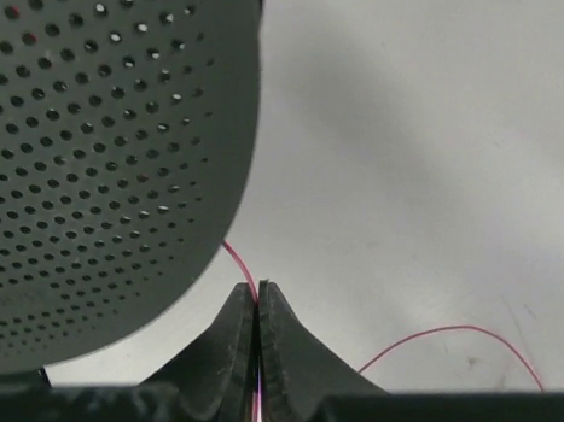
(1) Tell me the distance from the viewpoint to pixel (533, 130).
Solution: approx. 10.7 in
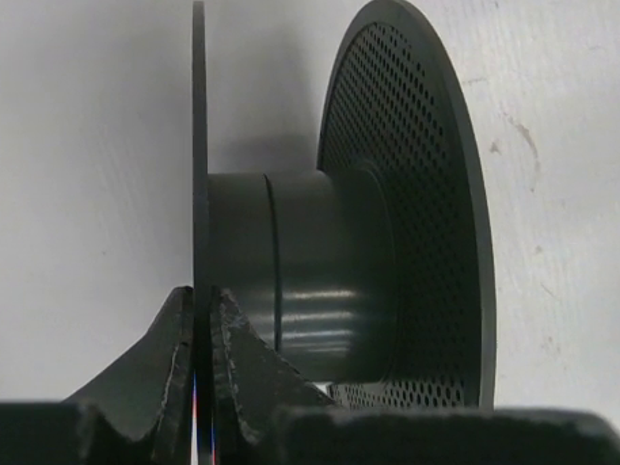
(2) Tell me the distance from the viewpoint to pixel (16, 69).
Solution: approx. 12.2 in
